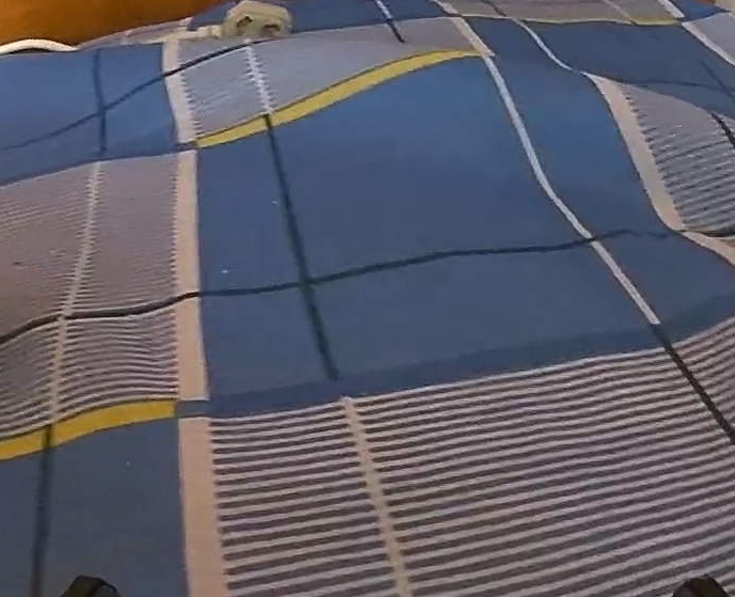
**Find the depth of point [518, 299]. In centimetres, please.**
Somewhere near 19.2 centimetres.

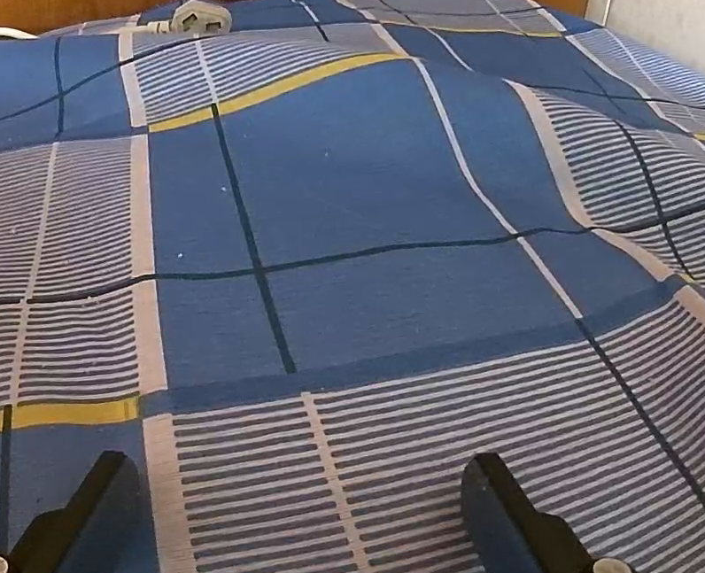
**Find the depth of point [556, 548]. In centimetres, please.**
Somewhere near 7.7 centimetres.

